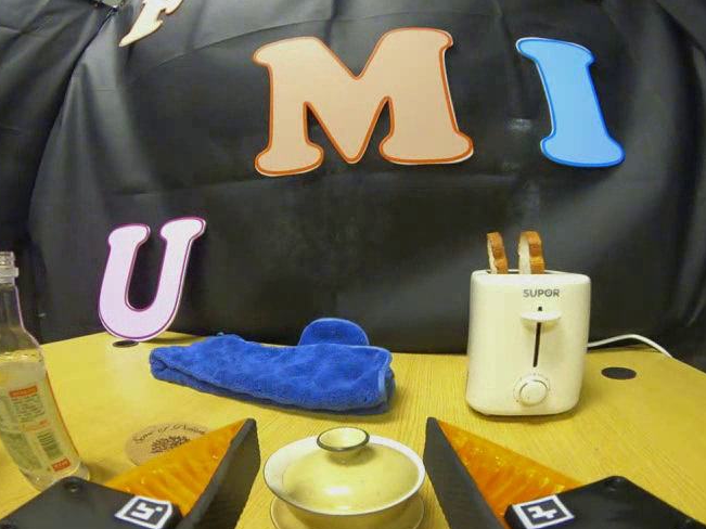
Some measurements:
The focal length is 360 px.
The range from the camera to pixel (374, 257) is 58.9 cm.
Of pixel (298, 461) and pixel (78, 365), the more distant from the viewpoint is pixel (78, 365).
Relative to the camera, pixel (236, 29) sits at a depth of 58.8 cm.
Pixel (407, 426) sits 32.1 cm from the camera.
